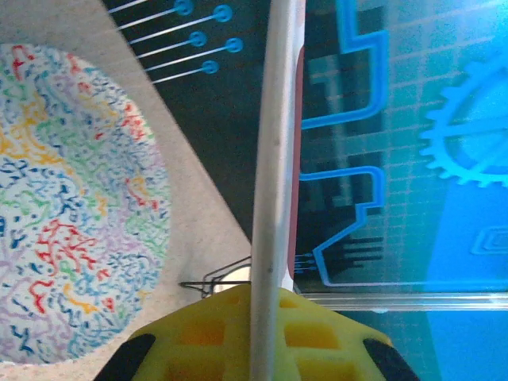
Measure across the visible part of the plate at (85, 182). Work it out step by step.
True size ≈ 25.2 cm
Edge pixels: (84, 61), (84, 354)
Size in the image = 354 - 61 = 293 px
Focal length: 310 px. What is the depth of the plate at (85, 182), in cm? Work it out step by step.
Distance = focal length · true size / size in the image = 310 · 25.2 / 293 = 26.7 cm
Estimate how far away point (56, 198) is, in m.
0.25
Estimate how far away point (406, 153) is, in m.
0.47
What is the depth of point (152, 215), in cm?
36.3
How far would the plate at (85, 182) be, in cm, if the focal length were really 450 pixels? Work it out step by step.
Distance = focal length · true size / size in the image = 450 · 25.2 / 293 = 38.7 cm
